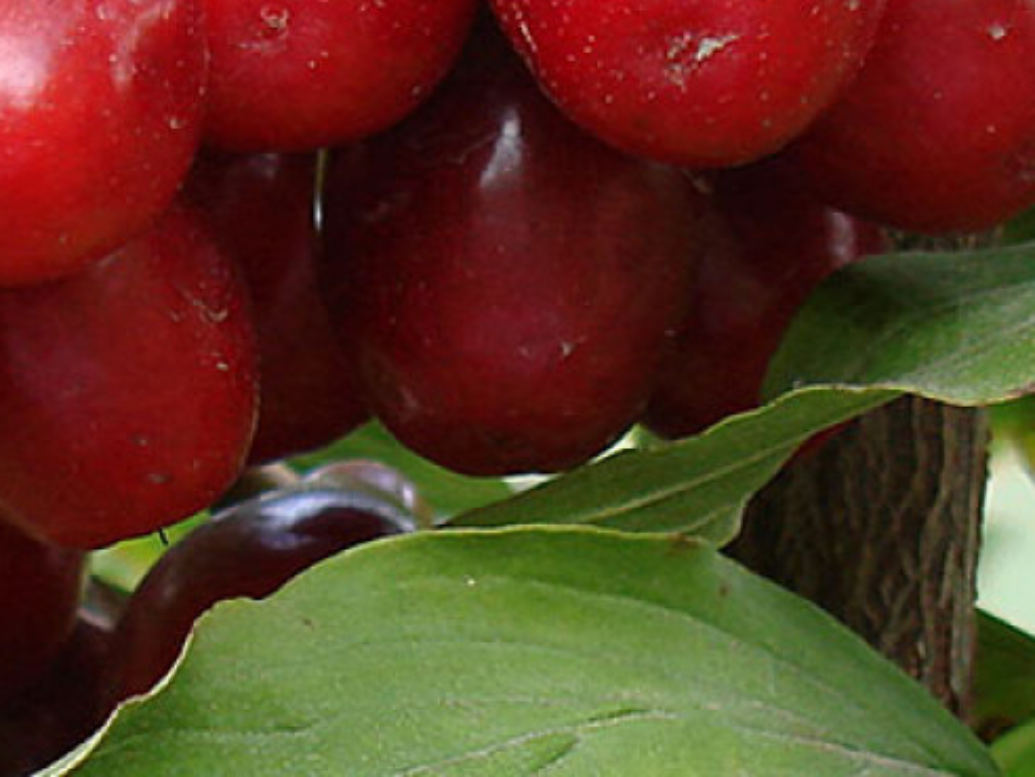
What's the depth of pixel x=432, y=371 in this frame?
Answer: 14.8 cm.
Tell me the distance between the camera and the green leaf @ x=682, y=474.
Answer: 14.2 cm.
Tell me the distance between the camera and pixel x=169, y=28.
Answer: 12.8 cm.
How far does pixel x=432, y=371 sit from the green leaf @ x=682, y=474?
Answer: 1.1 cm.
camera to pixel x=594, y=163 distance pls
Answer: 14.7 cm.
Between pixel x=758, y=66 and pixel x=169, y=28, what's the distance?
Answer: 2.1 cm.
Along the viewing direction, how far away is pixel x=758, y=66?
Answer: 13.3 cm.
